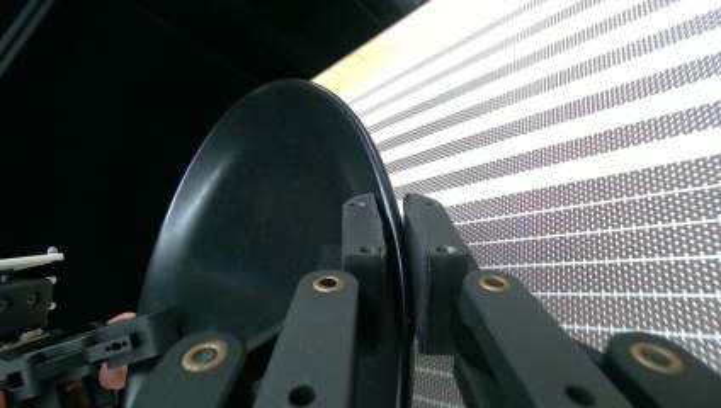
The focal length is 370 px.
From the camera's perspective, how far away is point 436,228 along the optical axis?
0.084 m

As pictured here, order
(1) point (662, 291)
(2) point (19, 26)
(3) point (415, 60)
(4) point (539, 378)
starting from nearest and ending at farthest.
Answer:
(4) point (539, 378) → (1) point (662, 291) → (3) point (415, 60) → (2) point (19, 26)

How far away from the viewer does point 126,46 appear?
1158 millimetres

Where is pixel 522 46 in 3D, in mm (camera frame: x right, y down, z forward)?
(98, -95, 219)

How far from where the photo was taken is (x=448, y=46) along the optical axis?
27.6 centimetres

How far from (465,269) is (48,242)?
141.4 centimetres

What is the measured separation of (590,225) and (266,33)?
4.806ft

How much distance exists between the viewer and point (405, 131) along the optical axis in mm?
275

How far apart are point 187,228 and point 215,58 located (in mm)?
1269

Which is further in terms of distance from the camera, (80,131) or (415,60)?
(80,131)

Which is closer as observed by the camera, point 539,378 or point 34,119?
point 539,378

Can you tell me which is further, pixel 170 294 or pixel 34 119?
pixel 34 119

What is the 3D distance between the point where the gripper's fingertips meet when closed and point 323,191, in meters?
0.057

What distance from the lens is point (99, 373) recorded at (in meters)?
0.201

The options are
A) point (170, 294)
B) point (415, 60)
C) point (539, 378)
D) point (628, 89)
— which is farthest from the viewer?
point (415, 60)

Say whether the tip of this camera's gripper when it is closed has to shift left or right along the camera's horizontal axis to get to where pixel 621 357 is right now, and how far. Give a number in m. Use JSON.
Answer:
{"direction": "right", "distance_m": 0.029}

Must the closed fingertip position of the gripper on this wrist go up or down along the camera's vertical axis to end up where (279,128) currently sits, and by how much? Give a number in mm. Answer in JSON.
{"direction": "up", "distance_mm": 47}

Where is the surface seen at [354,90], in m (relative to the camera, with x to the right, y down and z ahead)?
(-0.004, -0.112, 0.362)

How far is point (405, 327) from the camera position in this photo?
0.085m

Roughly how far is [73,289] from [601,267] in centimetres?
144.3

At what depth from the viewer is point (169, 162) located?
126.2 cm

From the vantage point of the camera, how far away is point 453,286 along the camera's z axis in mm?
75

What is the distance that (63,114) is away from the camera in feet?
3.573

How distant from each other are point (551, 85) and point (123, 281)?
55.20 inches

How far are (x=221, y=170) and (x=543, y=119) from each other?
0.180 m

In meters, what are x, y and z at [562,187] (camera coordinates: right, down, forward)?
(0.093, -0.008, 0.169)

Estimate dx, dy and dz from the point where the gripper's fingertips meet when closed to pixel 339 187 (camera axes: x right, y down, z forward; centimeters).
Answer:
(-1.7, -1.5, 3.8)
